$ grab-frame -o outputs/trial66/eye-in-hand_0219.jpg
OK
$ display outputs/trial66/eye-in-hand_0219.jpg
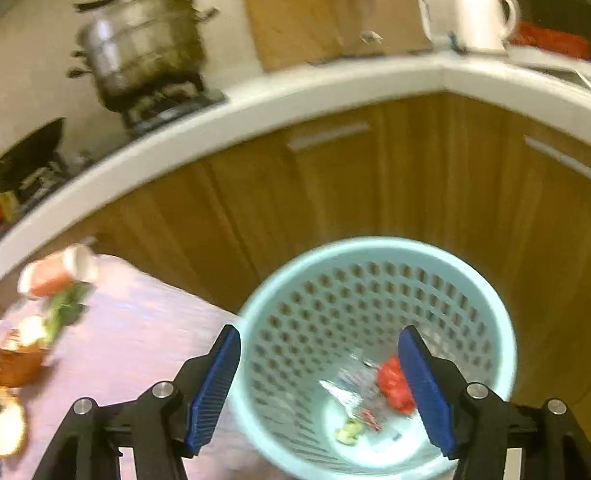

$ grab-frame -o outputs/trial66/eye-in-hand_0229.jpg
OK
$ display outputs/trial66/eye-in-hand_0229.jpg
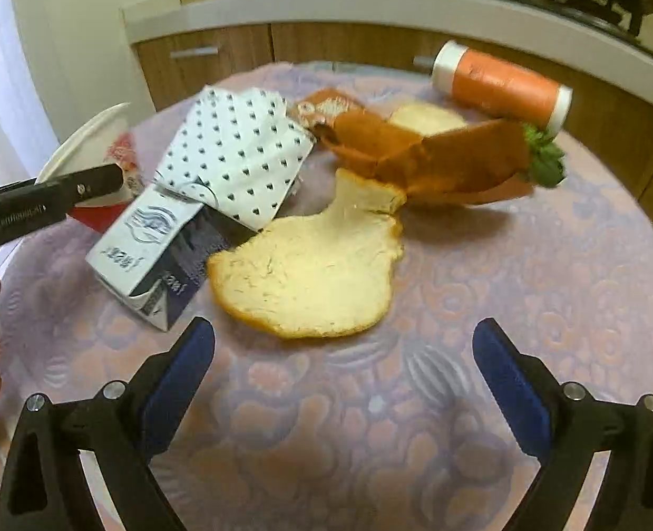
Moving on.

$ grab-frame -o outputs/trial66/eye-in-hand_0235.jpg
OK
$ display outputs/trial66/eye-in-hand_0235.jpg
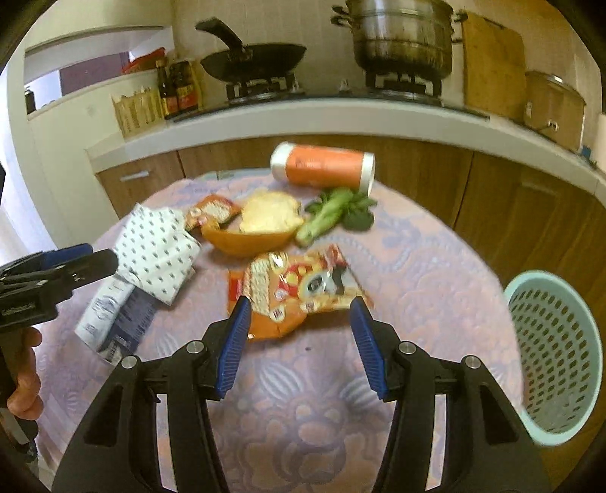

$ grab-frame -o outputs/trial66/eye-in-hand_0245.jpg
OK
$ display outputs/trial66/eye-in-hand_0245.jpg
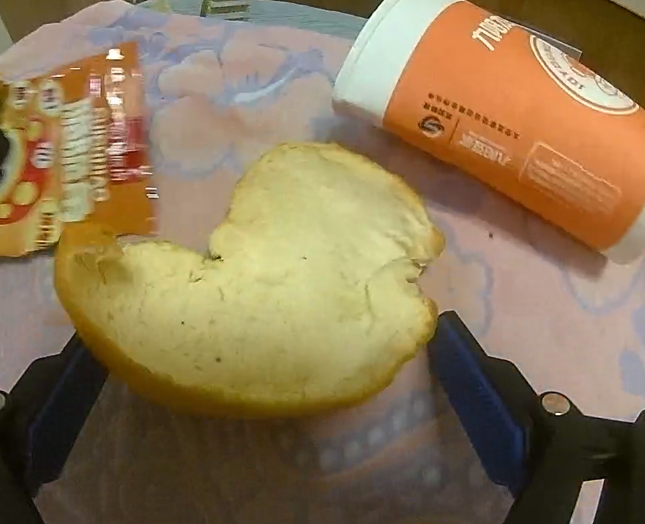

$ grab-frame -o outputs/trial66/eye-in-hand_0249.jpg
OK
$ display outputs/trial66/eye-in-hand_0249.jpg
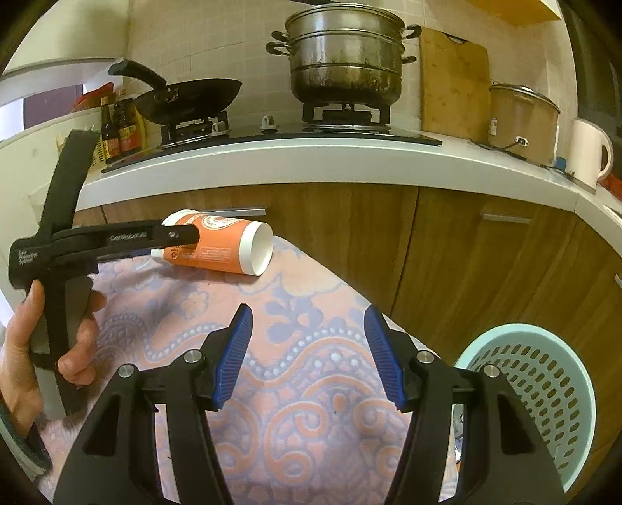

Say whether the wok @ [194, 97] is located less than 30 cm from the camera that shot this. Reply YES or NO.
NO

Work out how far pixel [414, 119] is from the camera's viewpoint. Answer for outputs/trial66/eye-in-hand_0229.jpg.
22 cm, roughly.

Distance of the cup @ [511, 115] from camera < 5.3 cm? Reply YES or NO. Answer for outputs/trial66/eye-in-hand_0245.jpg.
NO

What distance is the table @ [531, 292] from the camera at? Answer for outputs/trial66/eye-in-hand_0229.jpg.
15 cm from the camera.

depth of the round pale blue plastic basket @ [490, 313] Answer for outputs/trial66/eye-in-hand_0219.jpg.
It's about 23 cm away.

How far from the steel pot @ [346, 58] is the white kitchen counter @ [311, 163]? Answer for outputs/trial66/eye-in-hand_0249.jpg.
I get 31 cm.

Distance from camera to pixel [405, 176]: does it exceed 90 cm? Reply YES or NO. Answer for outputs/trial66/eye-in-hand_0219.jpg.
NO

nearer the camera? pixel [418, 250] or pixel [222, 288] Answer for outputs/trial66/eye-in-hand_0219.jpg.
Pixel [418, 250], I think.

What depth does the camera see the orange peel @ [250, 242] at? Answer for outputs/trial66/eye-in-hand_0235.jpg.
Its depth is about 20 cm.

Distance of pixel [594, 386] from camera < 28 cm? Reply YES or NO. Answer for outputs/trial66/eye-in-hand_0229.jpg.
YES

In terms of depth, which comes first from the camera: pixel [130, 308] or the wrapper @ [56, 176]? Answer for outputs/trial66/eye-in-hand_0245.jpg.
Pixel [130, 308] is in front.

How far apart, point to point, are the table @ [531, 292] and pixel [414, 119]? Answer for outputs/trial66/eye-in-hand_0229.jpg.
approx 15 cm

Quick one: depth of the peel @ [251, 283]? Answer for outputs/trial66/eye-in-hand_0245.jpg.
About 12 cm.

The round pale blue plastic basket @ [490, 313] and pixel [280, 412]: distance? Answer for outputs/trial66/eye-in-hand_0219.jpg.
They're about 24 cm apart.

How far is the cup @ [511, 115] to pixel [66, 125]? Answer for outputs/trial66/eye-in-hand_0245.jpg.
Straight line: 16 cm.

